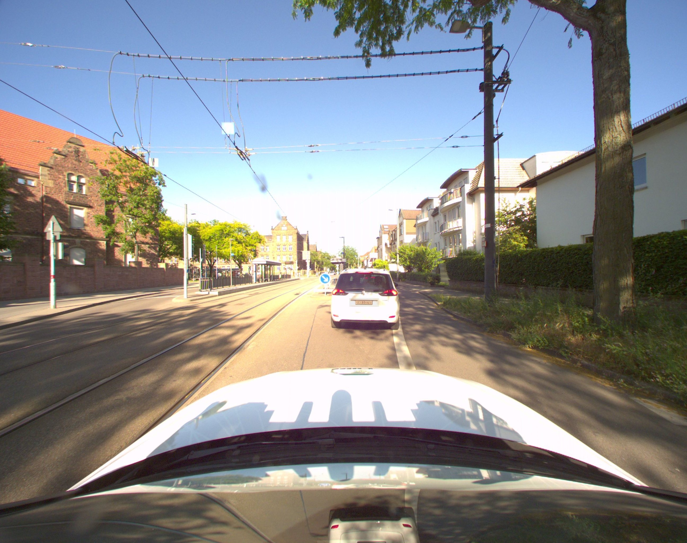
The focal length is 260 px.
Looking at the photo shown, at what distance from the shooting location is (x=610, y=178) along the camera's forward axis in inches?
178

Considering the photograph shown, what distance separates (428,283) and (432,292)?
6.26m

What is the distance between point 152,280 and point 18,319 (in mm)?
21001

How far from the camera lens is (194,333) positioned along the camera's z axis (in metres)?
6.60

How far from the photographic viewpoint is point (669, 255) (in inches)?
251

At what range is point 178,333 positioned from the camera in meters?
6.69

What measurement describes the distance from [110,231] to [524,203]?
44.3 meters

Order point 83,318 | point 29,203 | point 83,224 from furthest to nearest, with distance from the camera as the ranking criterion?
point 83,224, point 29,203, point 83,318

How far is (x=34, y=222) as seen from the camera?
2809 cm

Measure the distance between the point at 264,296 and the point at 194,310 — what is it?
609cm

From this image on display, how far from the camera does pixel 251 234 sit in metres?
57.2

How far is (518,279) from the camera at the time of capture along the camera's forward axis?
38.6 ft

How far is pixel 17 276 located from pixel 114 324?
13332mm

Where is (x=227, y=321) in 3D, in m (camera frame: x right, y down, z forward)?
(-3.88, 1.64, 8.25)

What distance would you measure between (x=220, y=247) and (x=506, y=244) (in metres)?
52.6

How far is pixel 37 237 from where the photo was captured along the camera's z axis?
28.3 m

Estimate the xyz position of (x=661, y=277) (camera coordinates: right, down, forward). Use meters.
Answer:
(7.92, 0.19, 6.49)

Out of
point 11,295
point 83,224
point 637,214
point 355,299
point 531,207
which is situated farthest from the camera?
point 83,224

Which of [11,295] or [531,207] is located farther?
[531,207]

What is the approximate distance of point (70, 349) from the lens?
220 inches

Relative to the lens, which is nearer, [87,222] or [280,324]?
[280,324]

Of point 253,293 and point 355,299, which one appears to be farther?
point 253,293

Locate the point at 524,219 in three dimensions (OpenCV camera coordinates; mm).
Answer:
(13600, -3820, 19815)
